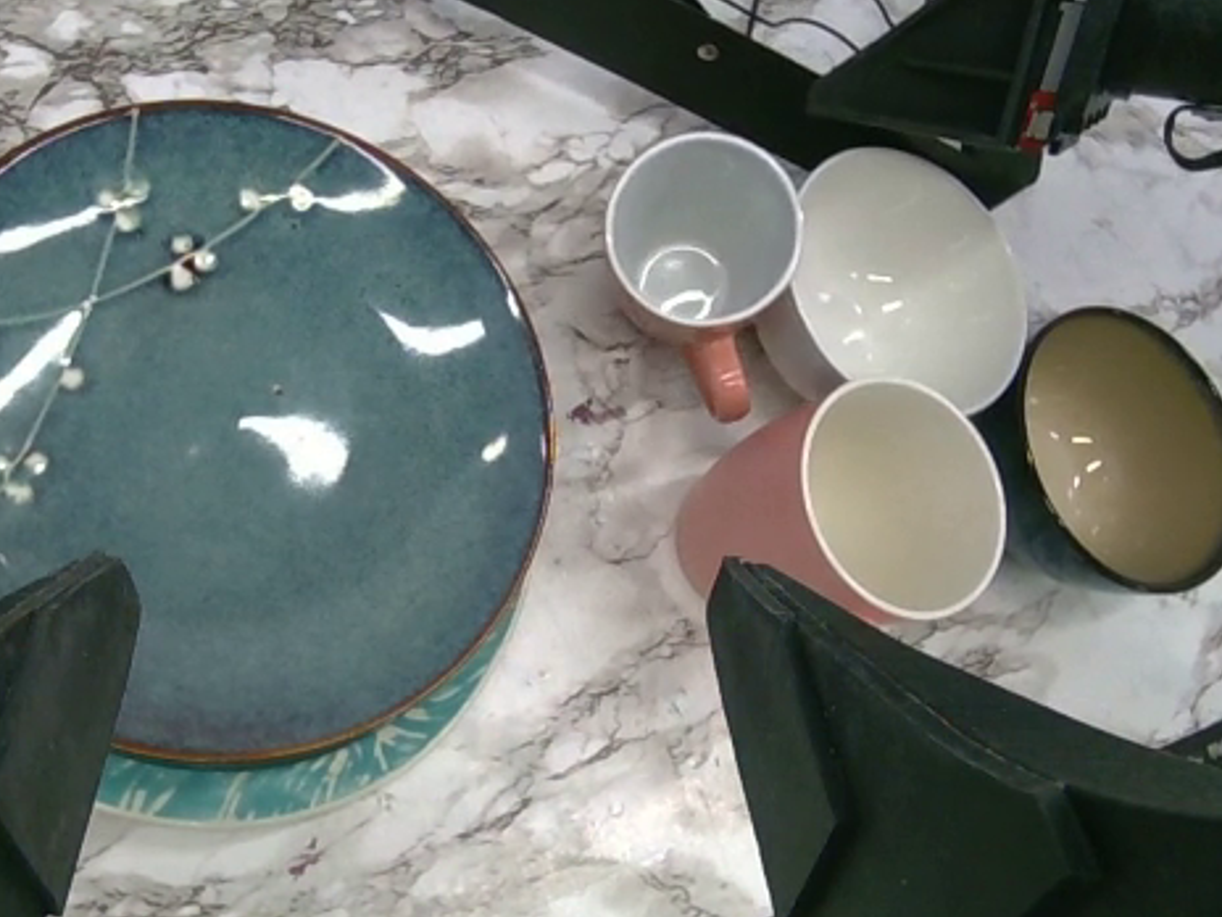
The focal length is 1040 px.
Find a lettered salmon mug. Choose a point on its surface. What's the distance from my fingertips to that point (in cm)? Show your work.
Where the fingertips would meet: at (420, 586), depth: about 14.9 cm
Lettered salmon mug: at (707, 220), depth: about 41.5 cm
Forward = object depth - fingertip depth = 41.5 - 14.9 = 26.6 cm
Right of the fingertips: about 10.3 cm
Down from the fingertips: about -11.4 cm
Straight-line distance = sqrt(forward^2 + right^2 + down^2) = sqrt(26.6^2 + 10.3^2 + (-11.4)^2) = 30.7 cm
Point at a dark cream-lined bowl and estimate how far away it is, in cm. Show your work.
Location: (1110, 436)
Edges: (1078, 310), (1151, 591)
Apparent size = sqrt((1151 - 1078)^2 + (591 - 310)^2) = 290 px
Actual size: about 12.6 cm
Depth = focal length * actual size / apparent size = 1040 * 12.6 / 290 = 45.2 cm
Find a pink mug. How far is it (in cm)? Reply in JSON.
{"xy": [865, 494], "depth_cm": 39.2}
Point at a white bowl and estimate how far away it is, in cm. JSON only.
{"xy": [907, 291], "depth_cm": 44.8}
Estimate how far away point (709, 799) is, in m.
0.401
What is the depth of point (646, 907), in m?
0.382
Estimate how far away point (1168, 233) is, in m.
0.571
